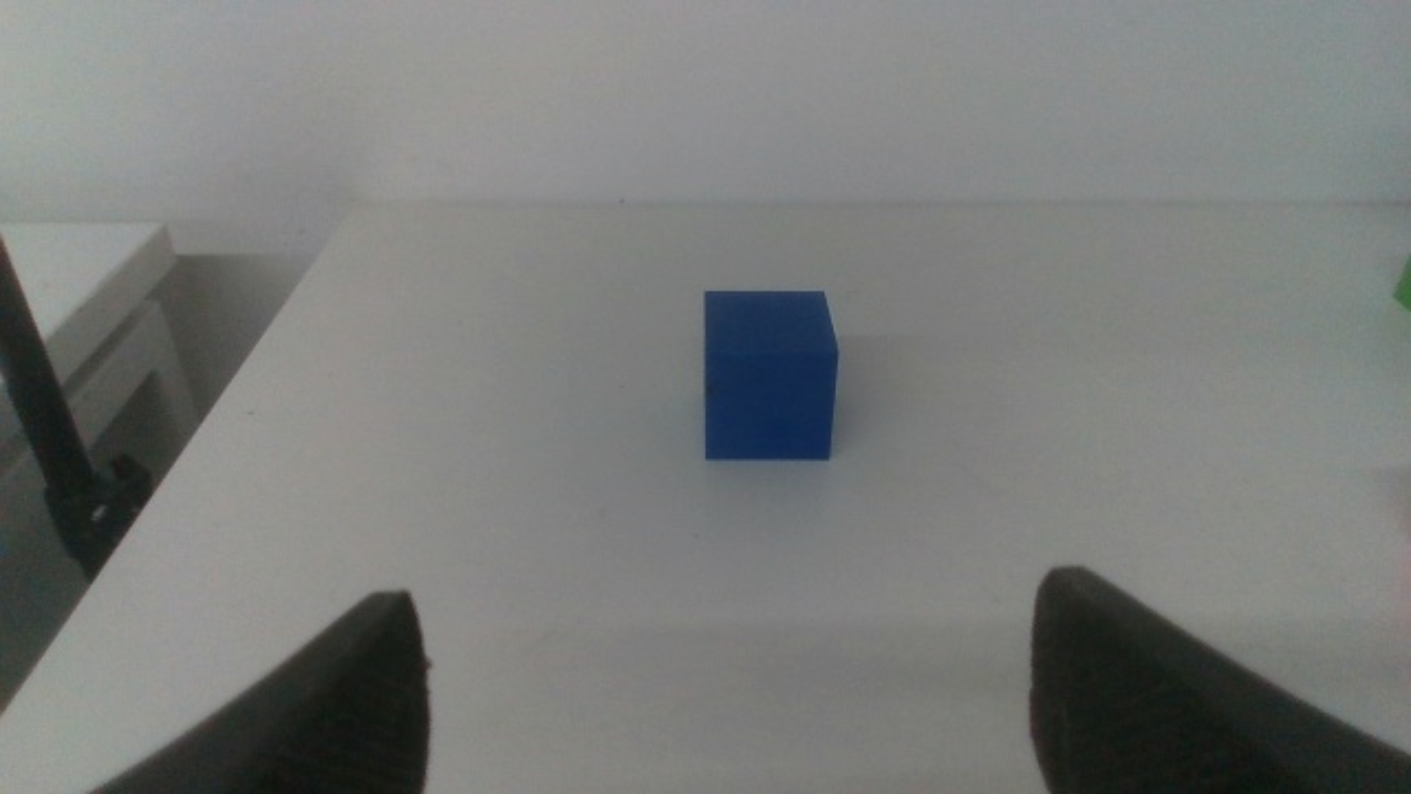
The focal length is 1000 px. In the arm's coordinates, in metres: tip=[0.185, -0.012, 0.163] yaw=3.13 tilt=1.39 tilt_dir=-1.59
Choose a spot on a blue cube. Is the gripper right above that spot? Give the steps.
Blue cube: at (772, 376)
Where the gripper would land: below the image
Gap right in the image: about 0.024 m
Gap up in the image: about 0.236 m
Image right, in the arm's axes = (cos(yaw), sin(yaw)) = (cos(3.13), sin(3.13)) = (-1.000, 0.012)
Image up, in the arm's axes = (-sin(yaw), cos(yaw)) = (-0.012, -1.000)
Move = gap right * image right + gap up * image up = 0.024 * (-1.000, 0.012) + 0.236 * (-0.012, -1.000) = (-0.027, -0.236) m
Goal = tip + move = (0.185, -0.012) + (-0.027, -0.236) = (0.158, -0.248) m
Length of the move = sqrt((-0.027)^2 + (-0.236)^2) = 0.238 m
Lined up (within 0.02 m)? 0.238 >= 0.02, so no
